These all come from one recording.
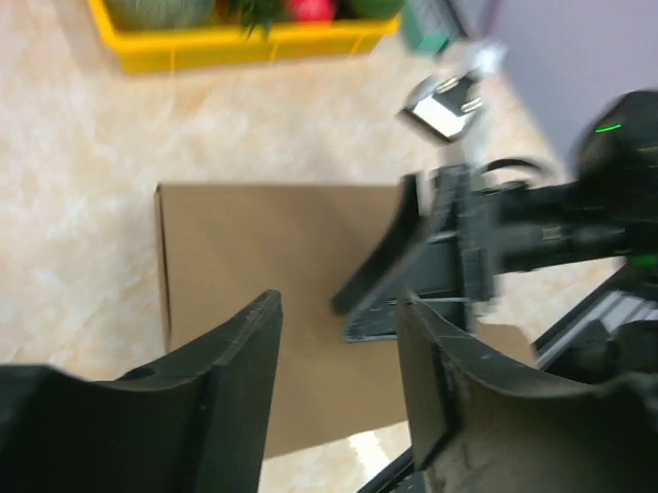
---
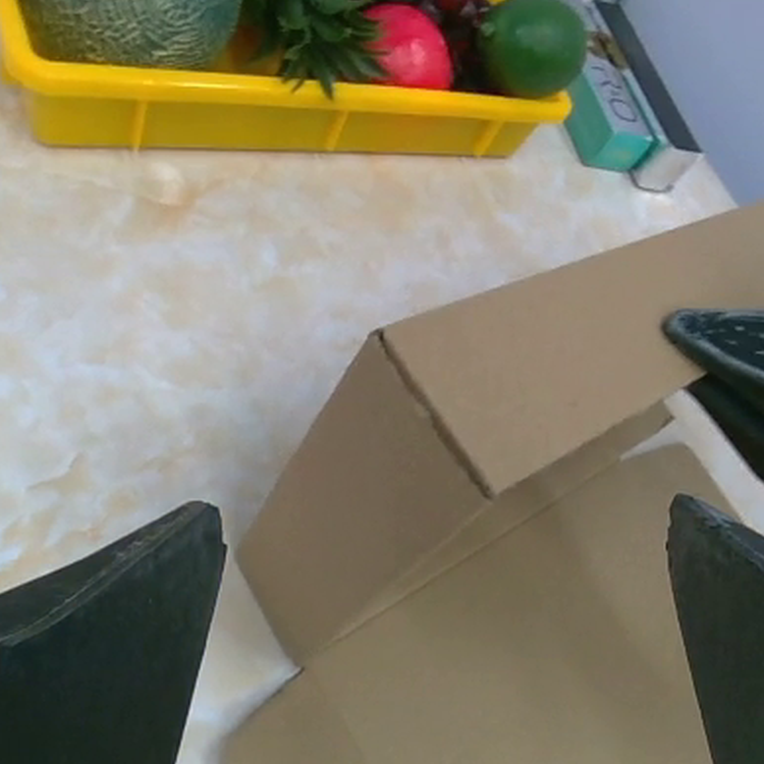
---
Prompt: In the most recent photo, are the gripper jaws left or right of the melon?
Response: right

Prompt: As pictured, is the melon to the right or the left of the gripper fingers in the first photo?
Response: left

